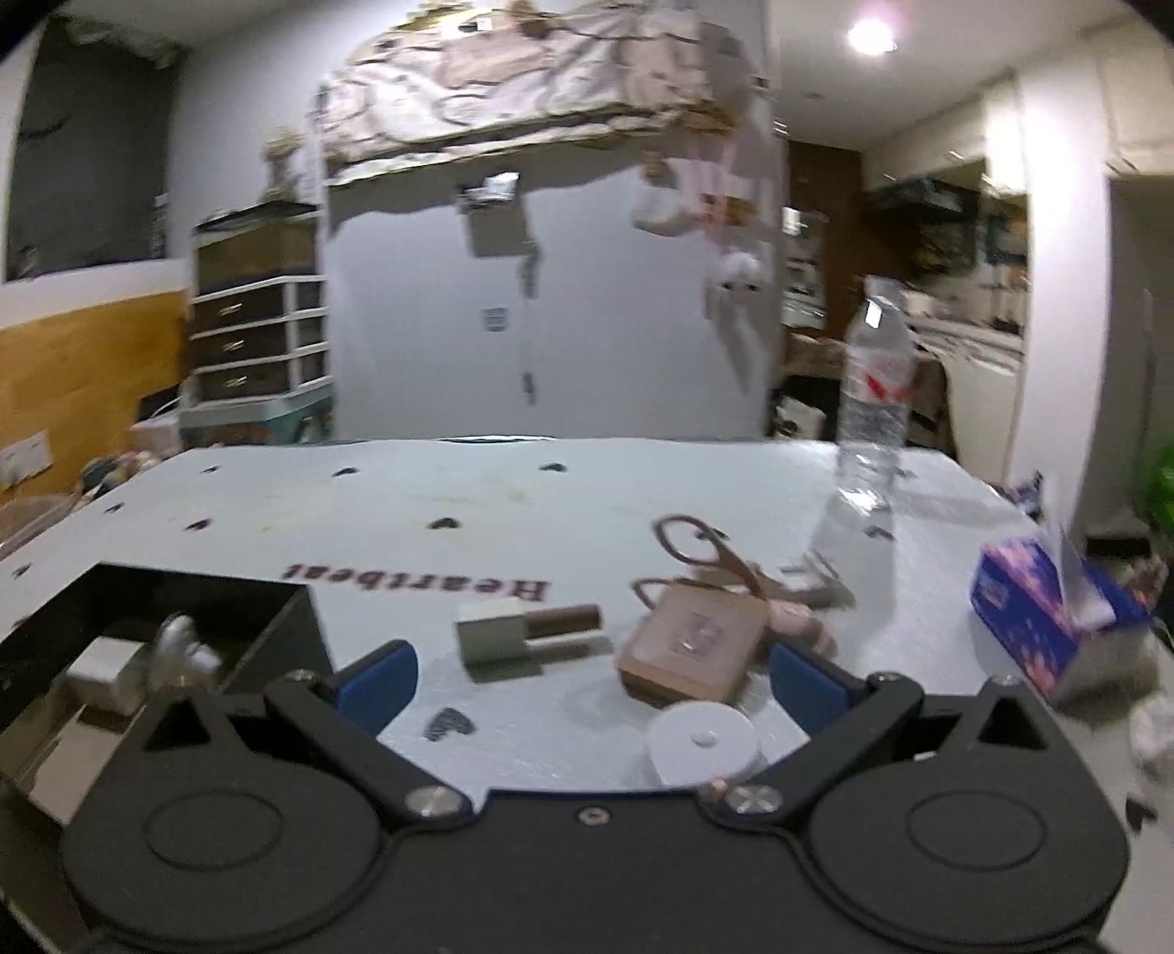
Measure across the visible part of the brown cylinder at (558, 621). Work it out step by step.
Real size ≈ 4.3 cm
Endpoints: (527, 626), (601, 616)
Size in the image = √((601 − 527)² + (626 − 616)²) = 75 px
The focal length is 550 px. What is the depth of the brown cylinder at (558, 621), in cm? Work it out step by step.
Distance from the camera = focal length × real size / size in the image = 550 × 4.3 / 75 = 31.5 cm
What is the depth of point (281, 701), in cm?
7.3
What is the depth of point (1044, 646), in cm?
23.4
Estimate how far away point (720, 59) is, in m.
0.924
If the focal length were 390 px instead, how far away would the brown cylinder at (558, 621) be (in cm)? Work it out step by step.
Distance from the camera = focal length × real size / size in the image = 390 × 4.3 / 75 = 22.4 cm
